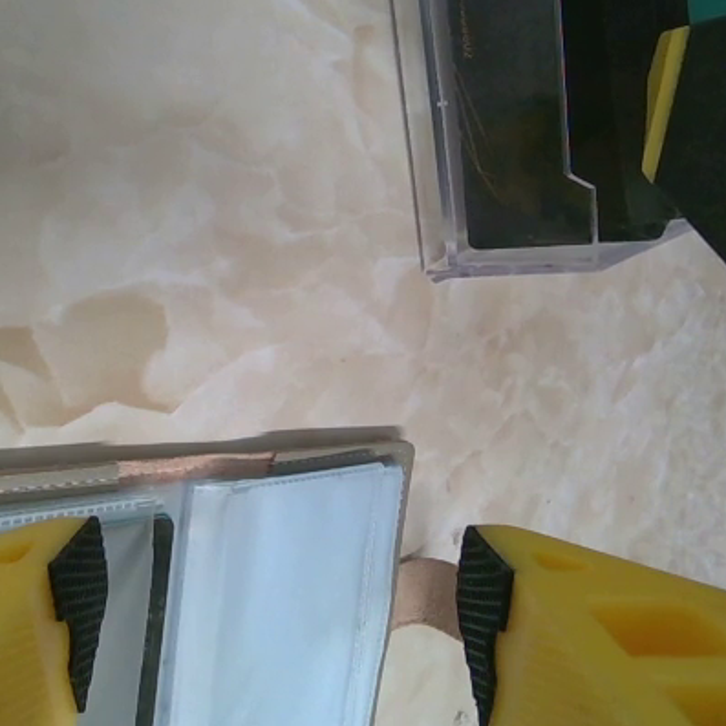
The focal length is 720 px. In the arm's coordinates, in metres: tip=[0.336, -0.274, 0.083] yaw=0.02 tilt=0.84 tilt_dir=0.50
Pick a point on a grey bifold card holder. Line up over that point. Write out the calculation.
Grey bifold card holder: at (255, 562)
Going straight down, the gripper lands at: (41, 443)
Error right in the picture ≈ 0.047 m
Error up in the picture ≈ -0.037 m
Picture right, in the arm's axes = (cos(yaw), sin(yaw)) = (cos(0.02), sin(0.02)) = (1.000, 0.020)
Picture up, in the arm's axes = (-sin(yaw), cos(yaw)) = (-0.020, 1.000)
Move = error right · picture right + error up · picture up = 0.047 · (1.000, 0.020) + (-0.037) · (-0.020, 1.000) = (0.048, -0.036) m
Target = tip + move = (0.336, -0.274) + (0.048, -0.036) = (0.384, -0.310) m
Length of the move = √(0.048² + (-0.036)²) = 0.060 m
Lined up before the move (within 0.02 m)? 0.060 ≥ 0.02, so no
